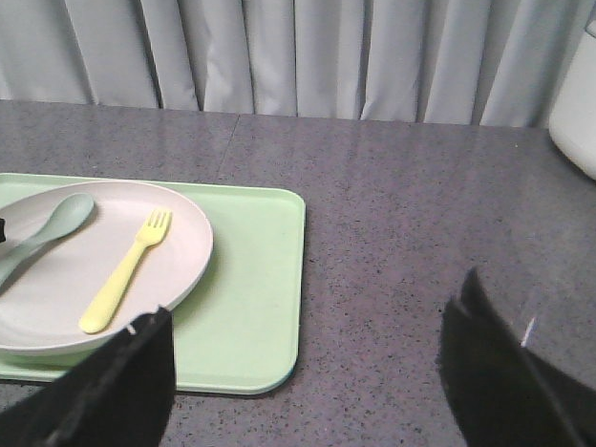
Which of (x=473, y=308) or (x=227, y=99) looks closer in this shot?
(x=473, y=308)

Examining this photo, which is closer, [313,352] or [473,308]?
[313,352]

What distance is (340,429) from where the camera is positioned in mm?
319

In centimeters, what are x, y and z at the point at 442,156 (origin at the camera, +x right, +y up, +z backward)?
(19.9, 9.3, -65.0)

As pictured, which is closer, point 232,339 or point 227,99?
point 232,339

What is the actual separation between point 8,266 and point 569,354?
474mm

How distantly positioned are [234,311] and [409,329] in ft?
0.48

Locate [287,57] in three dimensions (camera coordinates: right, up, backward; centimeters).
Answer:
(-1.5, 24.7, -69.9)

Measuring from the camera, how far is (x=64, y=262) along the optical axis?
43.7cm

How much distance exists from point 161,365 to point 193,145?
571mm

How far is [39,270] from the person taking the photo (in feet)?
1.40

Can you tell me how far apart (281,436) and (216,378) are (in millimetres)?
63

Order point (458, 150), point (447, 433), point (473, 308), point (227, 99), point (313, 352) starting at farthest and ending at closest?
point (227, 99)
point (458, 150)
point (473, 308)
point (313, 352)
point (447, 433)

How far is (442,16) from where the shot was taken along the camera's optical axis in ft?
2.10

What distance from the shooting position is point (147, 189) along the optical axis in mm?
504

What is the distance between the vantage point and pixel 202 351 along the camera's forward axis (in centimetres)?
36.4

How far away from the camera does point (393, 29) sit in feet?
2.13

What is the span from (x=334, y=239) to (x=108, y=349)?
15.84 inches

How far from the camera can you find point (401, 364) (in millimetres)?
364

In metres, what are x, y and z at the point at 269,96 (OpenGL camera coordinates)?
(-0.044, 0.199, -0.736)

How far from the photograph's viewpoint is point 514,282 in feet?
1.46

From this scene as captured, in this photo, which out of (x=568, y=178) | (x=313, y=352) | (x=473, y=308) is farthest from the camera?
(x=568, y=178)

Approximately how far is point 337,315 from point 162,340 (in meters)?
0.30
